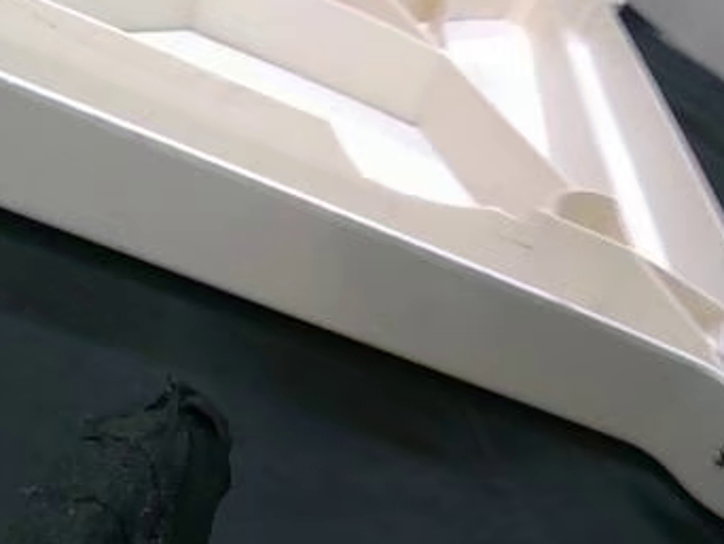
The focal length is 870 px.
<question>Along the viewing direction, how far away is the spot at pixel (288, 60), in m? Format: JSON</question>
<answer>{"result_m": 0.364}</answer>
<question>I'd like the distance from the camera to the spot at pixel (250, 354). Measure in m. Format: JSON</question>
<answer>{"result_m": 0.227}</answer>
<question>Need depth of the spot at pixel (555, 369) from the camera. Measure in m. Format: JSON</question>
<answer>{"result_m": 0.240}</answer>
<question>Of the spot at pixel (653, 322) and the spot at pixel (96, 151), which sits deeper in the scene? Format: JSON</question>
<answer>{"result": "spot at pixel (653, 322)"}</answer>
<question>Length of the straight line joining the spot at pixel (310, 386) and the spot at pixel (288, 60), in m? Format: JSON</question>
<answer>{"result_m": 0.183}</answer>
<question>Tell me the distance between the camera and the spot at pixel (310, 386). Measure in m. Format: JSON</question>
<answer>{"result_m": 0.226}</answer>
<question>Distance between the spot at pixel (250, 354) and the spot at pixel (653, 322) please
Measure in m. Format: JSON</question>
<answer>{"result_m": 0.124}</answer>
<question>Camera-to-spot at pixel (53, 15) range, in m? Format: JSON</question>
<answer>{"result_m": 0.234}</answer>
